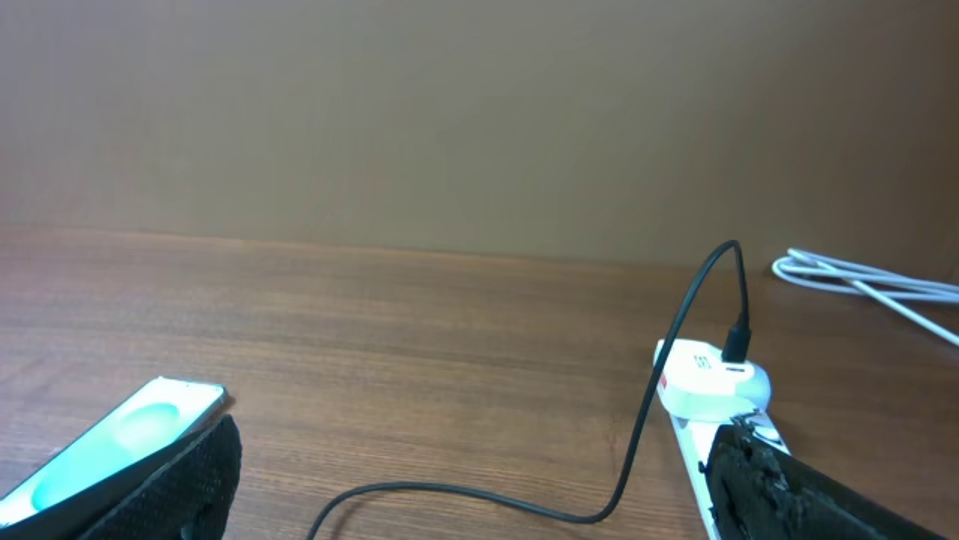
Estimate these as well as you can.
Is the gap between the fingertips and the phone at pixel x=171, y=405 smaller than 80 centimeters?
Yes.

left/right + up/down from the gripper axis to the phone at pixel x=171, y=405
22.7 centimeters left, 17.0 centimeters down.

